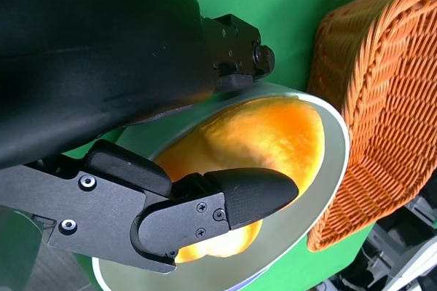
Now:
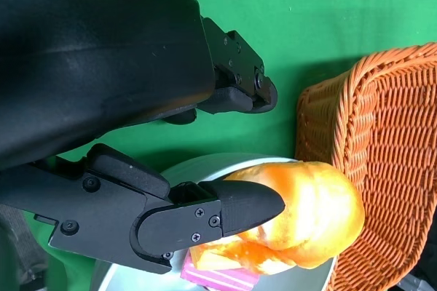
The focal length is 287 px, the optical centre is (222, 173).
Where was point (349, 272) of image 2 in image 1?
[347, 201]
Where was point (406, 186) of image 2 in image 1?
[423, 124]
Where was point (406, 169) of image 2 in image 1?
[428, 107]
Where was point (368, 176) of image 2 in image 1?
[385, 109]
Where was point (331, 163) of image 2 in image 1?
[340, 113]
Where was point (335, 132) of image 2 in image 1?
[350, 81]
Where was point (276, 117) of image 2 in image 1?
[290, 49]
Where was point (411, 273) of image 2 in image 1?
hidden
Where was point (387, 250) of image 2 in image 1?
[388, 183]
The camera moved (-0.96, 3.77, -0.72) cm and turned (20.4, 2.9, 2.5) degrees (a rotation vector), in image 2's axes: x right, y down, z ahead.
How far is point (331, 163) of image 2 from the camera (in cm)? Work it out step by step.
In image 1: (340, 113)
Lens distortion: small
With the camera's turn undone = (340, 113) rotated by (-20.4, -2.9, -2.5) degrees = (321, 212)
Parallax in y = 212 - 163 = 49 px
Pixels from centre = 212 - 173 = 39 px
Depth = (focal length · move down - pixels from centre · move ahead) / parallax = (287 · 3.77 - 39 · (-0.72)) / 49 = (1081.99 - (-28.08)) / 49 = 1110.07 / 49 = 22.7 cm
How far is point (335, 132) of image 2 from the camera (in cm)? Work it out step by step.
In image 1: (350, 81)
Lens distortion: small
With the camera's turn undone = (350, 81) rotated by (-20.4, -2.9, -2.5) degrees = (325, 182)
Parallax in y = 182 - 132 = 50 px
Pixels from centre = 182 - 173 = 9 px
Depth = (focal length · move down - pixels from centre · move ahead) / parallax = (287 · 3.77 - 9 · (-0.72)) / 50 = (1081.99 - (-6.48)) / 50 = 1088.47 / 50 = 21.8 cm
